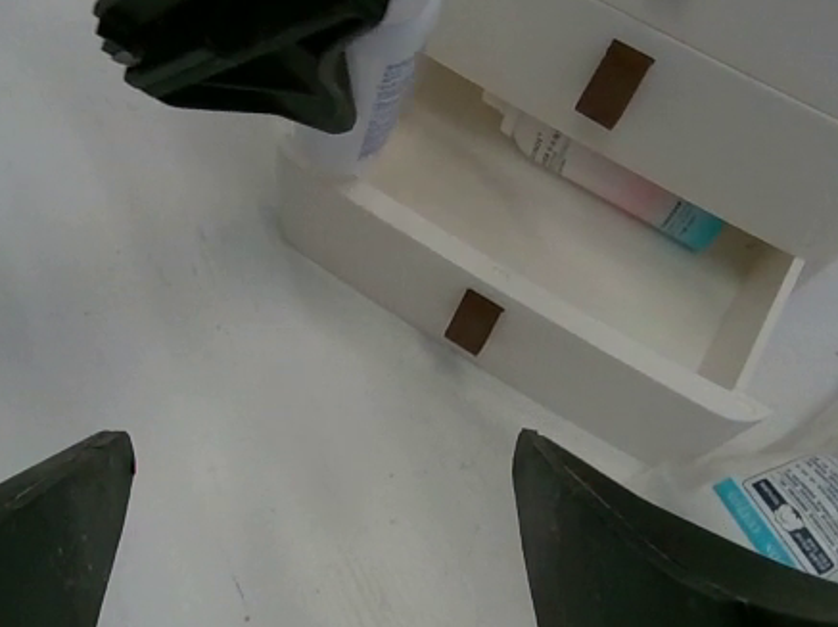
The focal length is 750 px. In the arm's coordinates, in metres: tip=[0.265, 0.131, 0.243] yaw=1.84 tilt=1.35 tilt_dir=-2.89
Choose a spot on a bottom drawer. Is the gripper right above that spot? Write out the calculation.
Bottom drawer: at (631, 344)
Spot straight below the gripper: (296, 618)
Gap right in the image ~ 0.145 m
Gap up in the image ~ 0.111 m
Image right, in the arm's axes = (cos(yaw), sin(yaw)) = (cos(1.84), sin(1.84)) = (-0.266, 0.964)
Image up, in the arm's axes = (-sin(yaw), cos(yaw)) = (-0.964, -0.266)
Move = gap right * image right + gap up * image up = 0.145 * (-0.266, 0.964) + 0.111 * (-0.964, -0.266) = (-0.146, 0.110) m
Target = tip + move = (0.265, 0.131) + (-0.146, 0.110) = (0.119, 0.241) m
Distance to move = sqrt((-0.146)**2 + 0.110**2) = 0.183 m
Lined up (within 0.02 m)? 0.183 >= 0.02, so no
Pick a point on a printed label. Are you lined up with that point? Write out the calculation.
Printed label: at (833, 510)
Spot straight below the gripper: (296, 618)
Gap right in the image ~ 0.240 m
Gap up in the image ~ 0.043 m
Image right, in the arm's axes = (cos(yaw), sin(yaw)) = (cos(1.84), sin(1.84)) = (-0.266, 0.964)
Image up, in the arm's axes = (-sin(yaw), cos(yaw)) = (-0.964, -0.266)
Move = gap right * image right + gap up * image up = 0.240 * (-0.266, 0.964) + 0.043 * (-0.964, -0.266) = (-0.105, 0.220) m
Target = tip + move = (0.265, 0.131) + (-0.105, 0.220) = (0.160, 0.351) m
Distance to move = sqrt((-0.105)**2 + 0.220**2) = 0.244 m
Lined up (within 0.02 m)? 0.244 >= 0.02, so no
